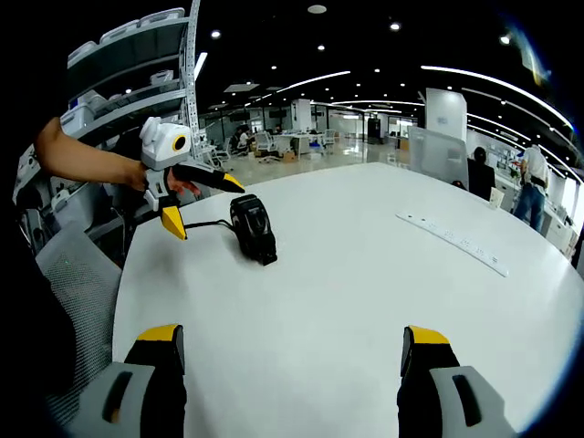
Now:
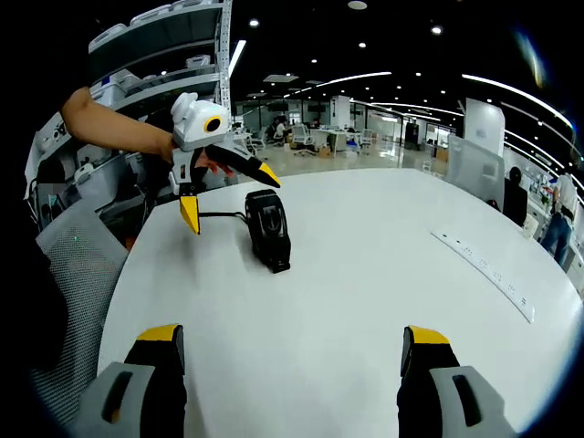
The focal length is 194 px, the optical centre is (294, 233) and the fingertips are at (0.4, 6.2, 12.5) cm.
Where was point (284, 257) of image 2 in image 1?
[271, 250]
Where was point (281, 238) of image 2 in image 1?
[266, 235]
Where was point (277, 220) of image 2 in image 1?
[262, 219]
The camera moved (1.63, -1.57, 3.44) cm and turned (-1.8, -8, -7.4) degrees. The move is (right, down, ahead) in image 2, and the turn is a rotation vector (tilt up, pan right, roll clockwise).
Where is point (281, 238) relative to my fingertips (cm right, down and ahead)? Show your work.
Same point in image 1: (266, 235)
Lens distortion: small
With the camera's turn undone = (266, 235) rotated by (1.8, 8, 7.4) degrees = (294, 227)
Parallax in x = 294 − 281 = 13 px
Pixels from centre = 294 − 294 = 0 px
Depth = (focal length × move right − pixels from centre × move ahead) ÷ parallax = (194 × 1.63 − 0 × 3.44) ÷ 13 = (316.22 − 0) ÷ 13 = 316.22 ÷ 13 = 24.3 cm
Right of the camera = (x − centre x) × depth ÷ focal length = (281 − 294) × 24.3 ÷ 194 = -1.6 cm
Down from the camera = (y − centre y) × depth ÷ focal length = (238 − 233) × 24.3 ÷ 194 = 0.6 cm
Offset = (right, down, depth) − fingertips = (-1.6, 0.6, 24.3) − (0.4, 6.2, 12.5) = (-2.0, -5.6, 11.8) cm
If I closed now, would that point be between the fingertips? no
